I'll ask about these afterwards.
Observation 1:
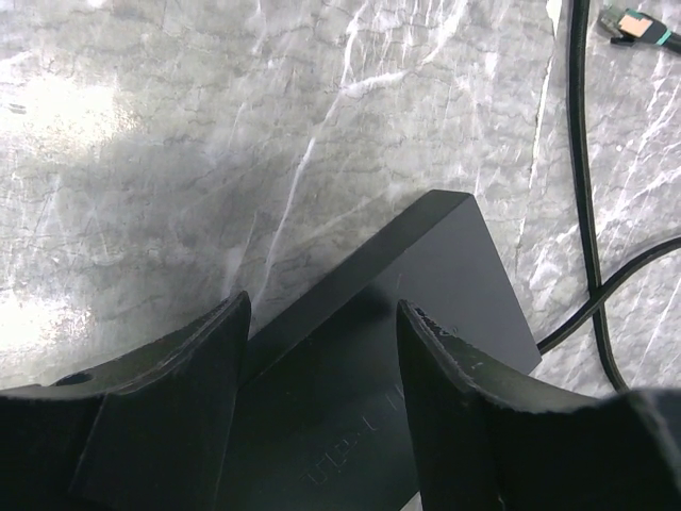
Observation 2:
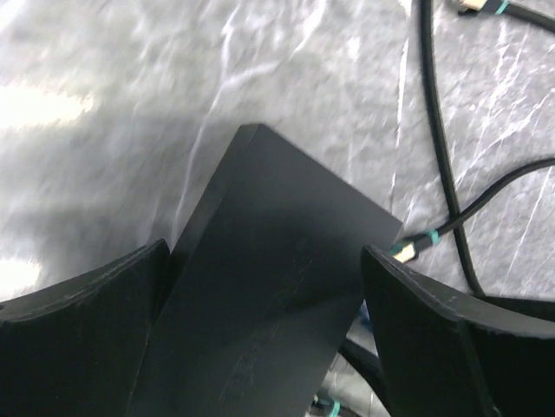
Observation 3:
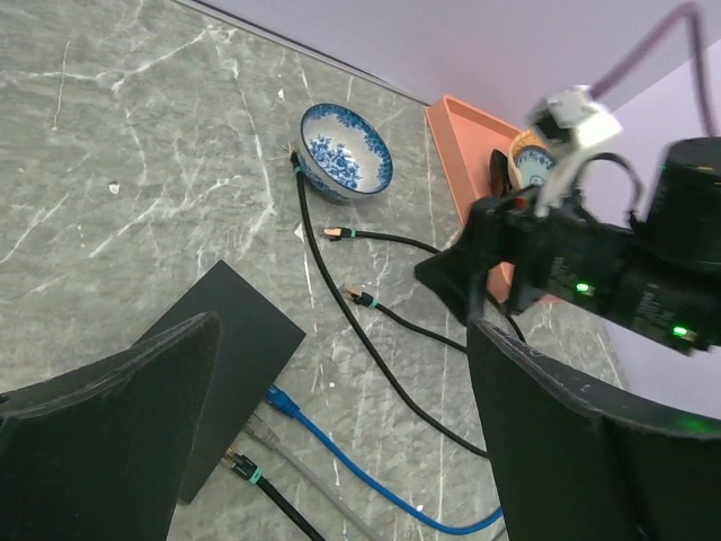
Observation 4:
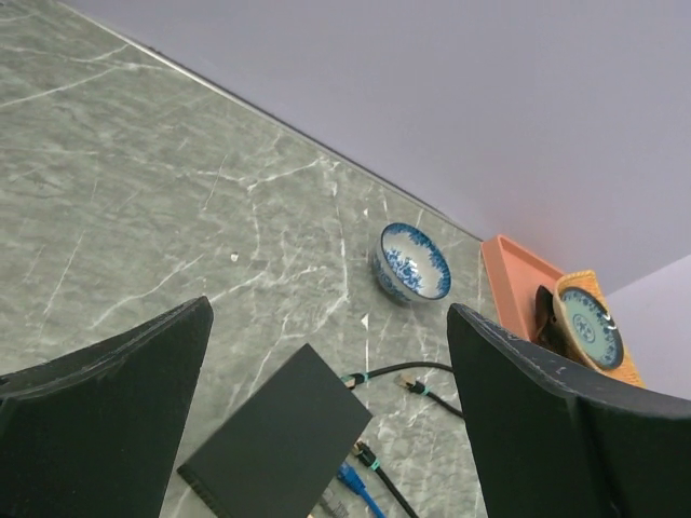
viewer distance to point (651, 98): 0.601 m
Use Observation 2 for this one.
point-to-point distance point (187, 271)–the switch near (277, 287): 0.041 m
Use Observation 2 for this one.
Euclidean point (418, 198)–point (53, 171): 0.203 m
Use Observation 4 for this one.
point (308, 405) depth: 0.386 m
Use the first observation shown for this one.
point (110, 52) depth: 0.124 m
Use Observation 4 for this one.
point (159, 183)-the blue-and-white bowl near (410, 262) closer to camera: point (159, 183)
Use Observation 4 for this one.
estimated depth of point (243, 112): 0.612 m
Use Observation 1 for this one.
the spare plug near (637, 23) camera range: 0.206 m
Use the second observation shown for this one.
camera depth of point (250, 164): 0.134 m
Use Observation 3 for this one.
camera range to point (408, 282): 0.531 m
